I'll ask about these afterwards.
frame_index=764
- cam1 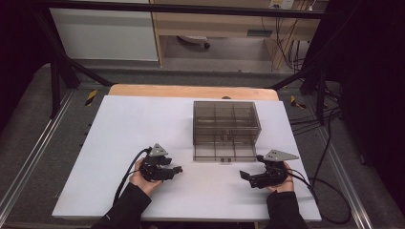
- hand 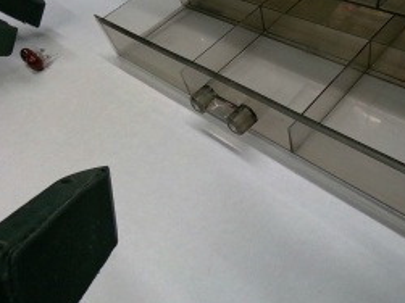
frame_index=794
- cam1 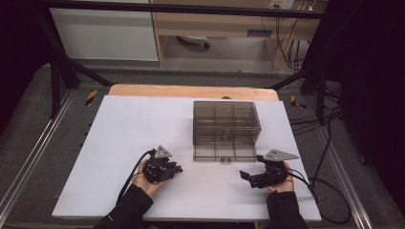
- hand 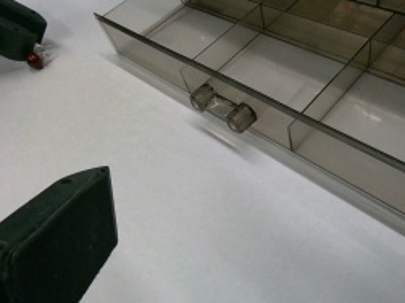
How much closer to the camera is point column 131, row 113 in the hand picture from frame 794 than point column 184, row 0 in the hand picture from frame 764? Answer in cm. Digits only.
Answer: 5.1
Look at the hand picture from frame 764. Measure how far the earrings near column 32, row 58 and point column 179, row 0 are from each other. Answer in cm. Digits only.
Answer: 10.7
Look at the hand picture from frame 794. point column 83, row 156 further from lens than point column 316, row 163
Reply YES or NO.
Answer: YES
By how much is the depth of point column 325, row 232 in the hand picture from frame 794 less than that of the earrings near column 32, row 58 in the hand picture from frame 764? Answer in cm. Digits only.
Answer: 12.6
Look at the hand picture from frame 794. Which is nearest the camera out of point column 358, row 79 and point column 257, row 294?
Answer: point column 257, row 294
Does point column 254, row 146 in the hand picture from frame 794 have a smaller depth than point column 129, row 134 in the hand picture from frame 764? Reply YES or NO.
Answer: YES
